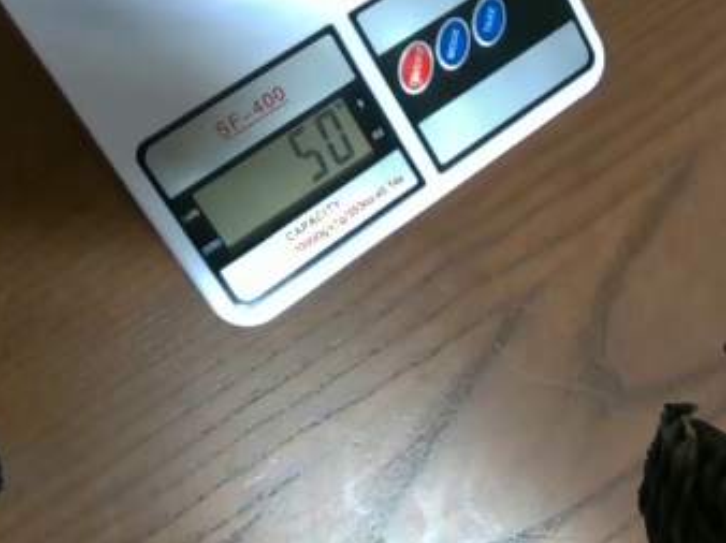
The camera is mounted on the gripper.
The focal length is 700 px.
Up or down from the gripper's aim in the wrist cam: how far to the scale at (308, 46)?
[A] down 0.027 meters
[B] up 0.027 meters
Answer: B
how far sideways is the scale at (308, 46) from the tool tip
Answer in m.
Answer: left 0.005 meters
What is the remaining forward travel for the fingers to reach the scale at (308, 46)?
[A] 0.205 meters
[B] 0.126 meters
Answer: B
